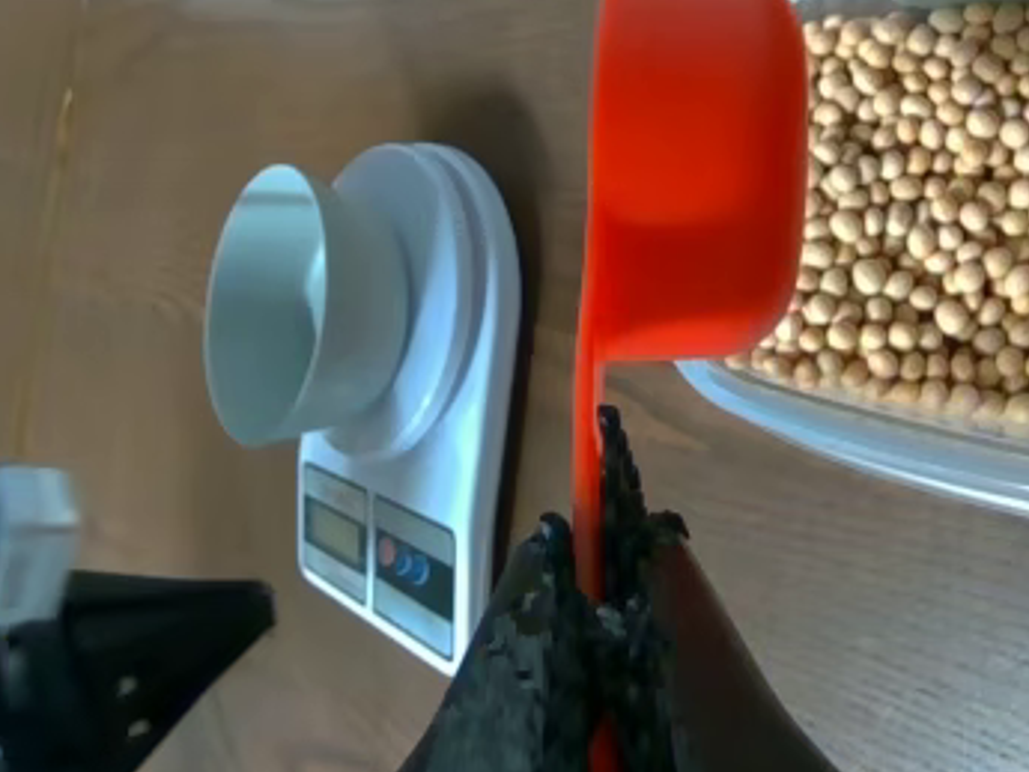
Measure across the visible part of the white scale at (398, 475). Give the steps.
Physical size ≈ 21.8 cm
Edges: (382, 629), (435, 146)
Size in pixels = sqrt((435 - 382)^2 + (629 - 146)^2) = 486 px
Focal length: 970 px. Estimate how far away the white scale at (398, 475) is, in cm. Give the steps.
Distance from the camera = focal length * physical size / size in pixels = 970 * 21.8 / 486 = 43.5 cm
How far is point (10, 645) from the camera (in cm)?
33.4
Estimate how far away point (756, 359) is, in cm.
23.4
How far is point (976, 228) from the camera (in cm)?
21.6
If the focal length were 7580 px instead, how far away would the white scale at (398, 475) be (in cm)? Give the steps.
Distance from the camera = focal length * physical size / size in pixels = 7580 * 21.8 / 486 = 340.0 cm
